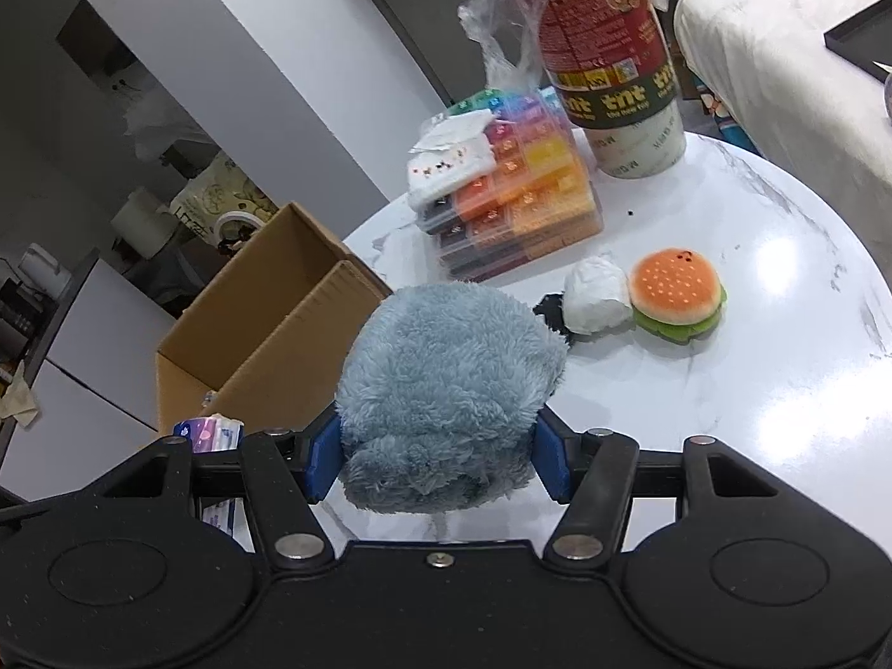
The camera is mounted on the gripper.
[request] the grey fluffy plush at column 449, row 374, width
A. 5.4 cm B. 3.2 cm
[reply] A
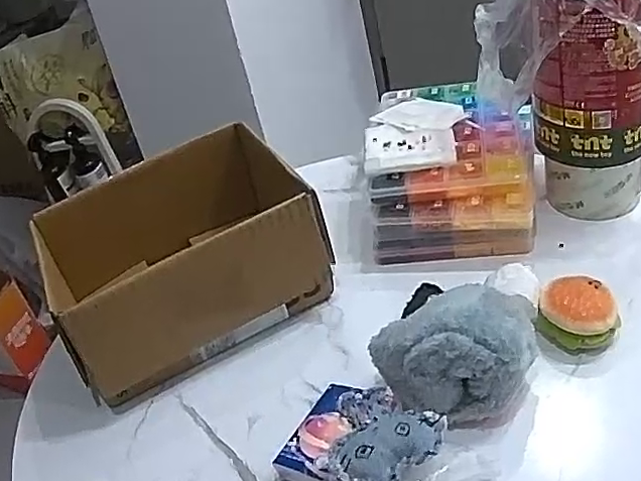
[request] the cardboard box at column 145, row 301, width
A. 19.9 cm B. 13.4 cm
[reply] A
